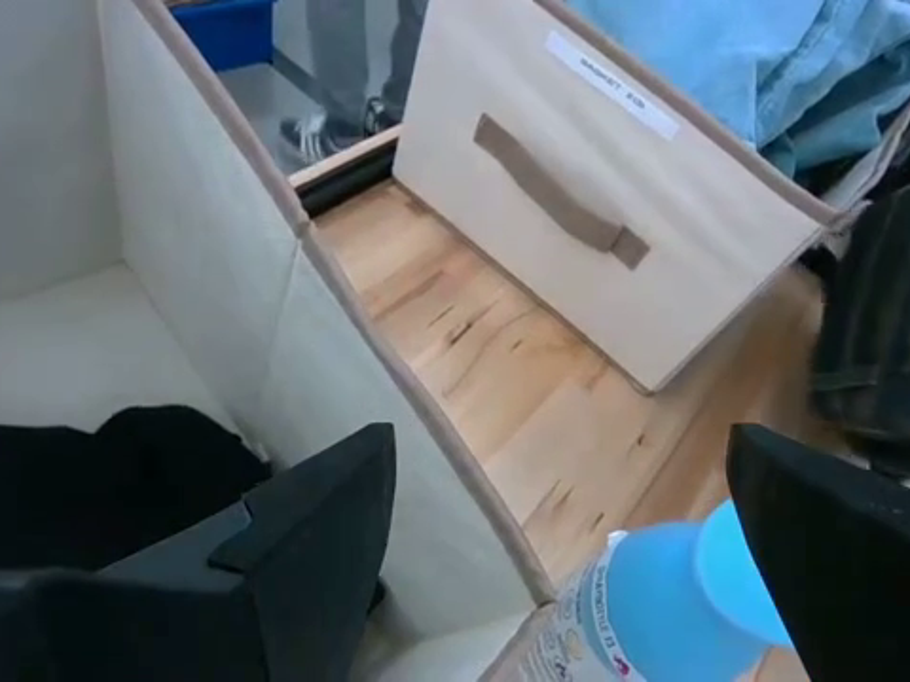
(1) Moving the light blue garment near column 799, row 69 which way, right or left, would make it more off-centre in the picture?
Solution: right
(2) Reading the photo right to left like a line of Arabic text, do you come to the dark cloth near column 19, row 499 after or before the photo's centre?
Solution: after
